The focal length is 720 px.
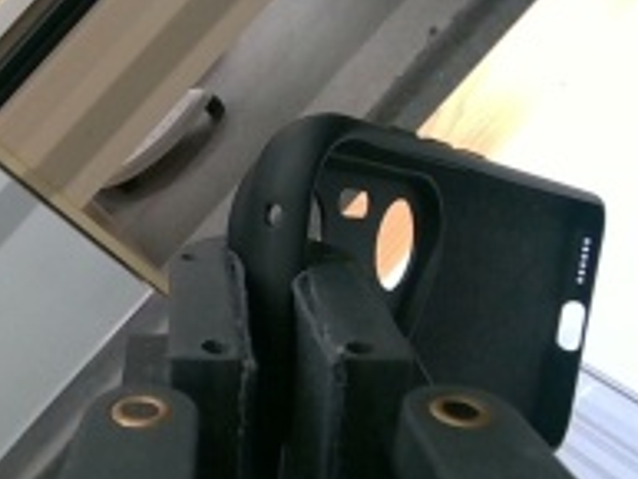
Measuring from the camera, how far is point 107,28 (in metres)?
1.323

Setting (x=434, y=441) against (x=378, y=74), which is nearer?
(x=434, y=441)

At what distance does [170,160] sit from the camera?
2.010 metres

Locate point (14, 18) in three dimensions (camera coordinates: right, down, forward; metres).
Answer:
(-0.529, -0.389, 1.187)

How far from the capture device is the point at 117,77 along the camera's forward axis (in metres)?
1.373

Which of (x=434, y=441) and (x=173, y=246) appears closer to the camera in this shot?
(x=434, y=441)

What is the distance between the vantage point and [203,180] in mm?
1865

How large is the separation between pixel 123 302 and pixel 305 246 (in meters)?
1.498

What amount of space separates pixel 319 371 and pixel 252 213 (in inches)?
1.37

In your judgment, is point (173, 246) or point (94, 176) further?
point (173, 246)

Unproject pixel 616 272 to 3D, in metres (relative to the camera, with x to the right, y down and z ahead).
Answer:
(0.146, 0.017, 0.393)

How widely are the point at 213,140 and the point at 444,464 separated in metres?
1.932

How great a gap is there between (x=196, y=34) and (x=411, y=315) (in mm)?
1381

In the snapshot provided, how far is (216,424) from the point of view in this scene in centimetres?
7.8

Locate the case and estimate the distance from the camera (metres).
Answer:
[477,292], 0.163 metres

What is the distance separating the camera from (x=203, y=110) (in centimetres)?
195.9

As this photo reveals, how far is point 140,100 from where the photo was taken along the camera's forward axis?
1.421 m

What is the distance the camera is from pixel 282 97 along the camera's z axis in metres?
1.892
